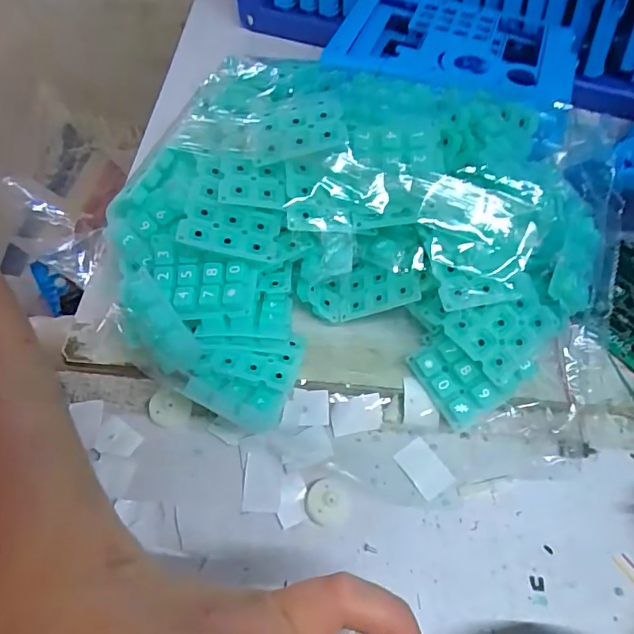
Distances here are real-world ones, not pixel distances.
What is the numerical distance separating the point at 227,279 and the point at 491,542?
193mm

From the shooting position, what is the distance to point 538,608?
9.89 inches

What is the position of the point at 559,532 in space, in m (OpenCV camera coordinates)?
(0.125, 0.111, 0.269)

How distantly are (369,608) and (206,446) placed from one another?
148 millimetres

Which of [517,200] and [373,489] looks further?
[373,489]

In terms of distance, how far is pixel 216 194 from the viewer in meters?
0.278

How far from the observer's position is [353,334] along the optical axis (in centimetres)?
32.1

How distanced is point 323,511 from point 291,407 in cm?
5.9

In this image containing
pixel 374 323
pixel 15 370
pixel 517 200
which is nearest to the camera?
pixel 15 370

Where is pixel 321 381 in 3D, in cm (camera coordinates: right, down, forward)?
(0.3, 3.8, 30.2)

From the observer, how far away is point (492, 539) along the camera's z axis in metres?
0.268

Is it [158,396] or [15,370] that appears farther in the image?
[158,396]

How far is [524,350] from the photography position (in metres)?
0.280

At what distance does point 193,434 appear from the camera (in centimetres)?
29.4

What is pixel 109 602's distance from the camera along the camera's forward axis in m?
0.166

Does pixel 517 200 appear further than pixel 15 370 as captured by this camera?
Yes

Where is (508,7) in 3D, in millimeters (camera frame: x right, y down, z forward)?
(149, -240, 404)

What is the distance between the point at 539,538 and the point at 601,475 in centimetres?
5.1

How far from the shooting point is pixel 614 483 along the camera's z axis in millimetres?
282

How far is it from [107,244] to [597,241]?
268 millimetres

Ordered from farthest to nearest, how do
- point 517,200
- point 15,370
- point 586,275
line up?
point 586,275
point 517,200
point 15,370

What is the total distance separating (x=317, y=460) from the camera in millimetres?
285
